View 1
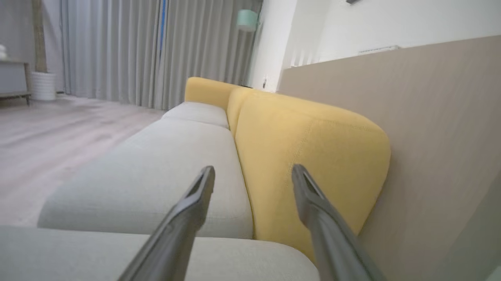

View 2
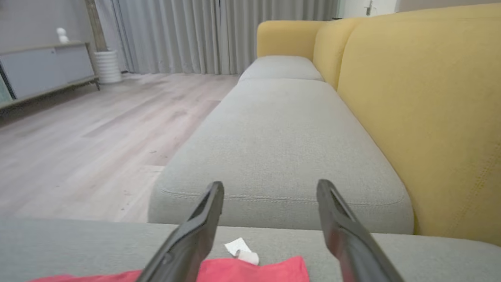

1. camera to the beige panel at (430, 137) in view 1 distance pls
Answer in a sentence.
The camera is 44.6 centimeters from the beige panel at (430, 137) in view 1.
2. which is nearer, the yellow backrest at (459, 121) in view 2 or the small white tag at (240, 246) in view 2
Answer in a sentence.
The small white tag is closer to the camera.
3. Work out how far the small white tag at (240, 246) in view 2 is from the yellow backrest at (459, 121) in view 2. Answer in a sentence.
I'd say 41.7 centimeters.
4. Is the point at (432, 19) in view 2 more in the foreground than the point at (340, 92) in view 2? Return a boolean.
True
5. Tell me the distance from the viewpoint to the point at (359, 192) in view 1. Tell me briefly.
50.5 centimeters or so.
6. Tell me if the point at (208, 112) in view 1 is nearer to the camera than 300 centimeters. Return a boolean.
True
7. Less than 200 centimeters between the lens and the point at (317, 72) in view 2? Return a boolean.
True
